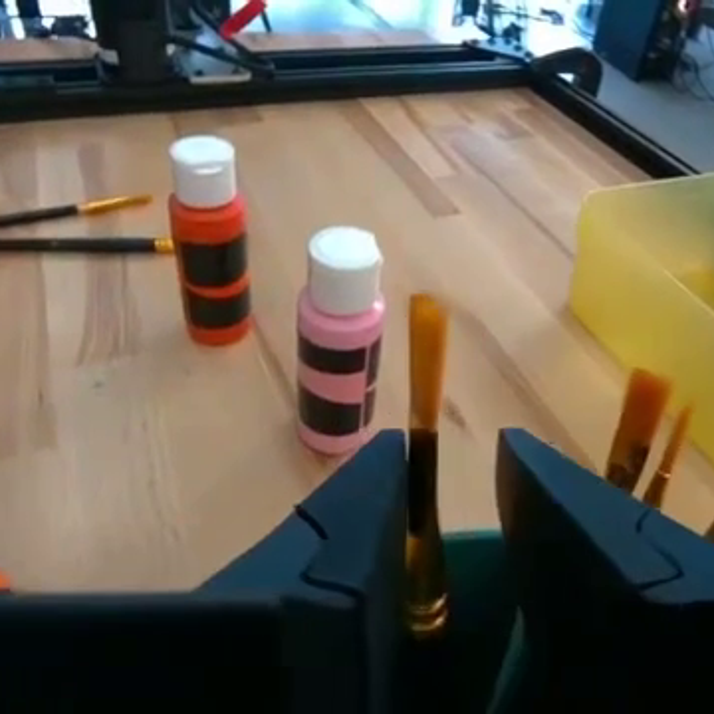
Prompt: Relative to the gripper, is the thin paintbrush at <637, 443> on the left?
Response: no

